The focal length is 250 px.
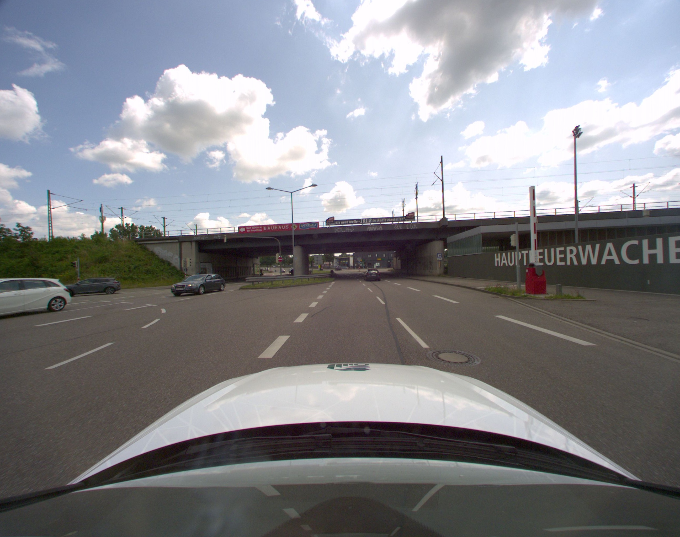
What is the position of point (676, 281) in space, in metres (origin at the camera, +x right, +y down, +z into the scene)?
(12.71, 0.54, 9.76)

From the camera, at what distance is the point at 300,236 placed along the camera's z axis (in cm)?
3784

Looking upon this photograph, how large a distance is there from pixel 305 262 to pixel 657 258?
118 ft

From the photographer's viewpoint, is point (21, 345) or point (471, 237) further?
point (471, 237)

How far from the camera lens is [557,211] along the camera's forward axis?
3138cm

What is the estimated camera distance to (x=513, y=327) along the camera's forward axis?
248 inches

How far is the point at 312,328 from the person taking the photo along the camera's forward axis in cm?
680

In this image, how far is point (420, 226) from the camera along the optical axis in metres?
33.5

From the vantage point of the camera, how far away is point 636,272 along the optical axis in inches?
437

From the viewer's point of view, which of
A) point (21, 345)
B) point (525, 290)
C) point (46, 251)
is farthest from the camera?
point (46, 251)

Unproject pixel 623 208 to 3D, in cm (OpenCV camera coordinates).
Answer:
(3340, -696, 3050)

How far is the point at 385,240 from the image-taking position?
36180 millimetres

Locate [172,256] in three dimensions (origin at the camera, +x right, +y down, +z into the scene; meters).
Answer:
(-25.99, -1.61, 38.38)

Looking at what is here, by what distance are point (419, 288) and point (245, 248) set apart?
29741 mm

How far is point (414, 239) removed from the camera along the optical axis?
1409 inches

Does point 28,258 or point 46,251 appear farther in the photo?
point 46,251

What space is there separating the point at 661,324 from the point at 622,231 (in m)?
26.0

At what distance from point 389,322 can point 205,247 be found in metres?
40.1

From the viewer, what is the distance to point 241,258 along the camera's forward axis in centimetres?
5568

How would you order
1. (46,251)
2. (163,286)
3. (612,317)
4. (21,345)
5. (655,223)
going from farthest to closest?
(46,251) > (163,286) > (655,223) > (612,317) > (21,345)

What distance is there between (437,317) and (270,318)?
5193 millimetres

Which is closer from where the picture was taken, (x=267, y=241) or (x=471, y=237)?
(x=471, y=237)

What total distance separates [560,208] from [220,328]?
39599 millimetres
